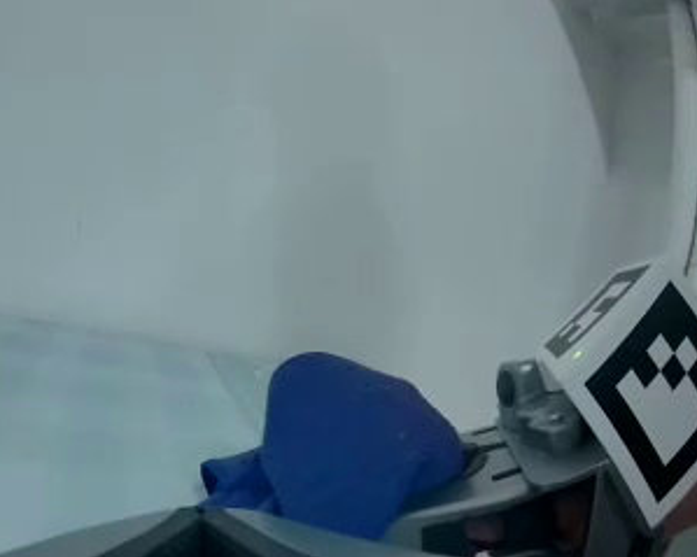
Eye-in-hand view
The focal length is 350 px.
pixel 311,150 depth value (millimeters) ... 574
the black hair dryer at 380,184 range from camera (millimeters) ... Not found
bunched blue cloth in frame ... Yep
